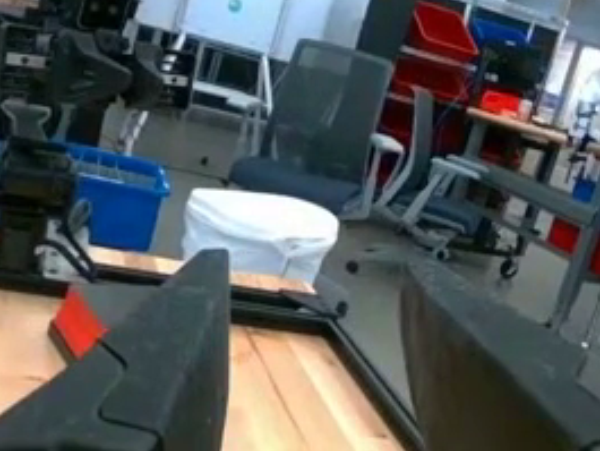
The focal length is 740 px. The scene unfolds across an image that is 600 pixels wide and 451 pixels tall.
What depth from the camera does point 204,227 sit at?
74.99 inches

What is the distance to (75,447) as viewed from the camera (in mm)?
38

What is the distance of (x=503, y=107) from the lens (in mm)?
4376

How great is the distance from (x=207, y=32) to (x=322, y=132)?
194.0cm

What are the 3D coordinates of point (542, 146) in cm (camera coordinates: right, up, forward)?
(130.4, 43.8, 404.2)

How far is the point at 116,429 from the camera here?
5.9 centimetres

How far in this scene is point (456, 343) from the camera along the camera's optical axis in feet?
0.283

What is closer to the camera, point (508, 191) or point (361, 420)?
point (361, 420)

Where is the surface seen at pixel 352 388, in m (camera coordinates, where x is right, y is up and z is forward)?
(0.051, -0.164, 0.769)

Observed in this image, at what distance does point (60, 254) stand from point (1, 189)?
110 millimetres

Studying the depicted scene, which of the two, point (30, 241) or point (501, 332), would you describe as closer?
point (501, 332)

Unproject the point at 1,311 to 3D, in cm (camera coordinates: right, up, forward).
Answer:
(-29.0, -8.3, 70.0)

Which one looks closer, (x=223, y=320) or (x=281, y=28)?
(x=223, y=320)

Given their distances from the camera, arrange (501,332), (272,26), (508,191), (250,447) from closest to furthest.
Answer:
1. (501,332)
2. (250,447)
3. (508,191)
4. (272,26)

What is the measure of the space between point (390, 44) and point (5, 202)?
4.134 meters

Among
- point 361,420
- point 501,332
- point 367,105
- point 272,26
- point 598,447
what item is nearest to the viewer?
point 598,447

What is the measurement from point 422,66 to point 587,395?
15.659ft

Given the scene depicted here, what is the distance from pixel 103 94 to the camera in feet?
1.896

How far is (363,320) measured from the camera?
3.209 metres

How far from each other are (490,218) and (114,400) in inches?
161.95

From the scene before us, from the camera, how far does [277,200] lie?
2.132m

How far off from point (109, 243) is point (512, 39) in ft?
12.810

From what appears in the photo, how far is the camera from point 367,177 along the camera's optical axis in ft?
10.500
